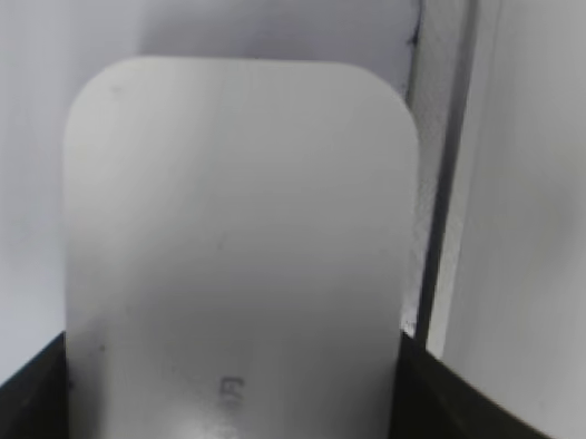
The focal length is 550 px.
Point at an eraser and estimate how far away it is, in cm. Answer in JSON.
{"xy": [235, 255], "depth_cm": 9.8}
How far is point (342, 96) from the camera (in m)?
0.093
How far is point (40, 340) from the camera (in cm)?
15.4
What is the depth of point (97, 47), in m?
0.138
